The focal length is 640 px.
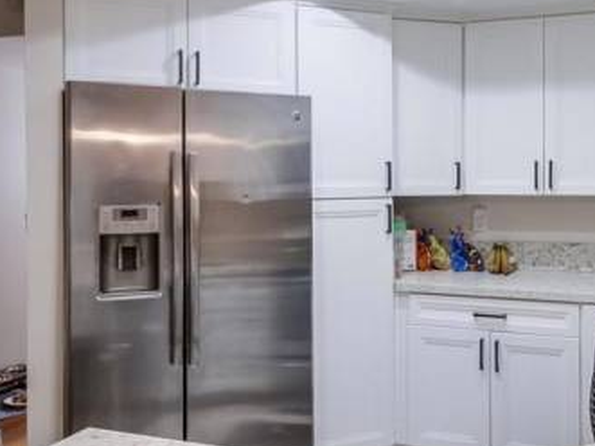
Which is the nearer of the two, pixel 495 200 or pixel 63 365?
pixel 63 365

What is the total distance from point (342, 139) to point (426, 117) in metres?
0.54

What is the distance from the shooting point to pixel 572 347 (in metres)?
2.85

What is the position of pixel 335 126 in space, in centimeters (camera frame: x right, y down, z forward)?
(20, -48, 313)

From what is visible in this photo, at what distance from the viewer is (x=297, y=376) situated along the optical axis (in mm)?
2996

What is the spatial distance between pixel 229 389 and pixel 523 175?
1819 mm

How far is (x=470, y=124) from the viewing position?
3.39 meters

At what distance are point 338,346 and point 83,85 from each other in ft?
5.41

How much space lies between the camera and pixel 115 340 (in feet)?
8.62

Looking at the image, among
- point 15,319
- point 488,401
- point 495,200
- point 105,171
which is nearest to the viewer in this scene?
point 105,171

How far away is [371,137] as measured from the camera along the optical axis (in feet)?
10.5

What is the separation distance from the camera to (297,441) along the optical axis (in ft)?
9.88

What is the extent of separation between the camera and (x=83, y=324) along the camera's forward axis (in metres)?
2.59

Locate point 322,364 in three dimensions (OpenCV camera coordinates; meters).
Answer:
(0.14, 0.67, 3.14)

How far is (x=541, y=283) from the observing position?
3.09 m

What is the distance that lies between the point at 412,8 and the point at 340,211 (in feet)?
3.65

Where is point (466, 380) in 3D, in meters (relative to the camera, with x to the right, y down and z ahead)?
(0.84, 0.76, 3.12)

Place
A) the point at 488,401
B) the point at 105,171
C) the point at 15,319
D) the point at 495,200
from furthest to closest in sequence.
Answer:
the point at 15,319, the point at 495,200, the point at 488,401, the point at 105,171

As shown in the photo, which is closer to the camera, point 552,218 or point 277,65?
point 277,65

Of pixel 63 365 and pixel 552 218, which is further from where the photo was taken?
pixel 552 218

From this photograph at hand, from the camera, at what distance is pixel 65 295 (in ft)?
8.52

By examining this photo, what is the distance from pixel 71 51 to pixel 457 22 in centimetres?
195

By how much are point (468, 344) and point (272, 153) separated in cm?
132
